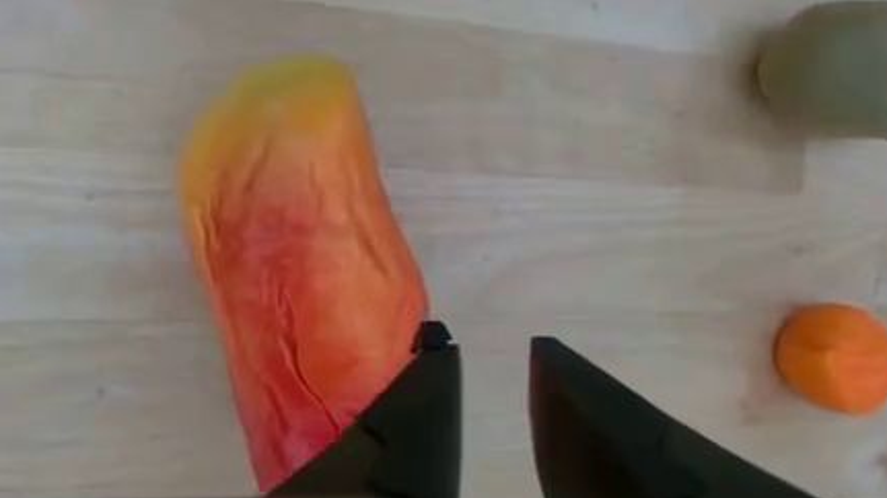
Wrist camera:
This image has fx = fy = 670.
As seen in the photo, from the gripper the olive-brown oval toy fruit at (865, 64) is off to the right.
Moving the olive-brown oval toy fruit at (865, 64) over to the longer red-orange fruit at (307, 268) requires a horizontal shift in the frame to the left.
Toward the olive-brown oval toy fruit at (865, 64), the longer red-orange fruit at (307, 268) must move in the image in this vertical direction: up.
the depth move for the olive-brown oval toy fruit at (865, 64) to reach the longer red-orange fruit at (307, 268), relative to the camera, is closer
